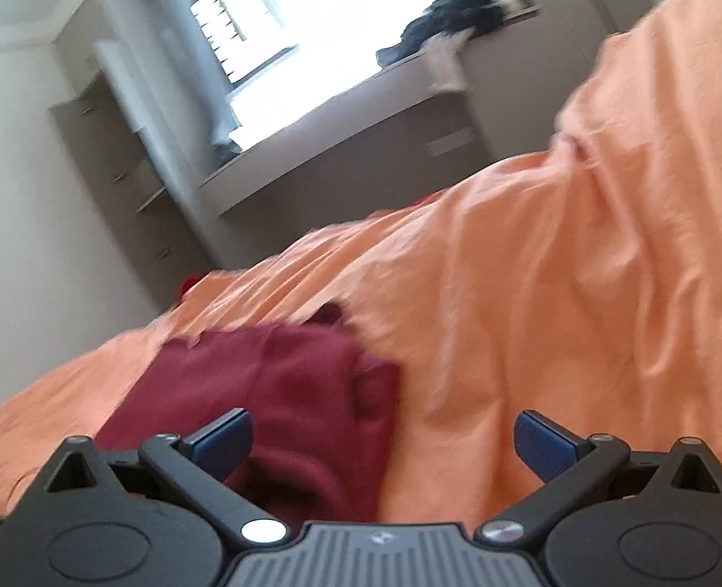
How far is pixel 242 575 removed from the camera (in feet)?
0.15

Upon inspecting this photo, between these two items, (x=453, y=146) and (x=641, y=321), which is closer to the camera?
(x=641, y=321)

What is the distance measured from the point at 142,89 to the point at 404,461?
2315 millimetres

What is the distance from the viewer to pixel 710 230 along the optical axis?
162 millimetres

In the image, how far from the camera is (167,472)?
0.07 metres

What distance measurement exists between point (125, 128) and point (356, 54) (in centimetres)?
155.8

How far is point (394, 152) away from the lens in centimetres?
220.0

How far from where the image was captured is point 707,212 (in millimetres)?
171

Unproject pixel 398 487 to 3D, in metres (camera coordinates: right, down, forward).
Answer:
(0.018, 0.097, 0.189)

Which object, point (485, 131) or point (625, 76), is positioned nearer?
point (625, 76)

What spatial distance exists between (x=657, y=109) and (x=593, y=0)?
1534 millimetres

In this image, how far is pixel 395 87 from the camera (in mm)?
1576

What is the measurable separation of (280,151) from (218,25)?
127.4cm

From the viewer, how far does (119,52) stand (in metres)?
1.65

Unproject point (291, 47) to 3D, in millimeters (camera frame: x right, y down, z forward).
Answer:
(-445, -1508, 2150)

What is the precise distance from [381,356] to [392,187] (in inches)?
84.06

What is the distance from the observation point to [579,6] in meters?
1.18

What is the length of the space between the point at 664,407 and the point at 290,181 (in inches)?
96.06

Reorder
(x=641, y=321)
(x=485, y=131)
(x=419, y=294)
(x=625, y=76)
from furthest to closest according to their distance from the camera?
(x=485, y=131) > (x=625, y=76) > (x=419, y=294) > (x=641, y=321)

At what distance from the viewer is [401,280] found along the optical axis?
33.3cm

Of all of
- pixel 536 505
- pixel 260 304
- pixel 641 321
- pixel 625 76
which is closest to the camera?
pixel 536 505

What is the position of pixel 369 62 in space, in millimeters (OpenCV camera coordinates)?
(32, -1394, 2184)

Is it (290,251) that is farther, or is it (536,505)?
(290,251)
